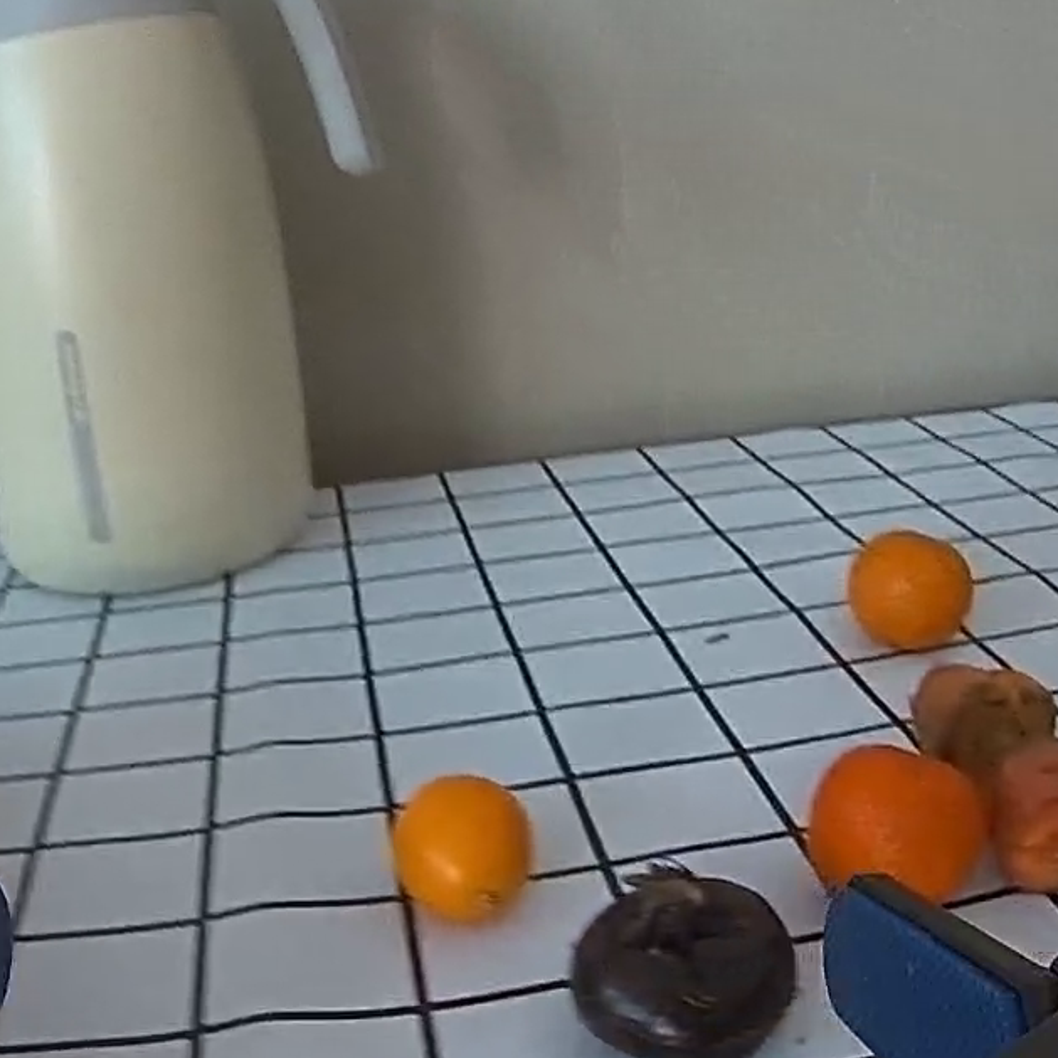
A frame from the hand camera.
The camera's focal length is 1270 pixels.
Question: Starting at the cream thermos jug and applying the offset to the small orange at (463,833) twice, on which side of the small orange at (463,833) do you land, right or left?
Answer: Right.

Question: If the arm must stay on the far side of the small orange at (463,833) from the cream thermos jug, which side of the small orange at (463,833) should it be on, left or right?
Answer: Right.

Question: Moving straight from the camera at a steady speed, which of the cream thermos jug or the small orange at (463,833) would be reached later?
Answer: The cream thermos jug.

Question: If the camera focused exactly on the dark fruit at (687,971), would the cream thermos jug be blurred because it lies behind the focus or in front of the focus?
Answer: Behind the focus.

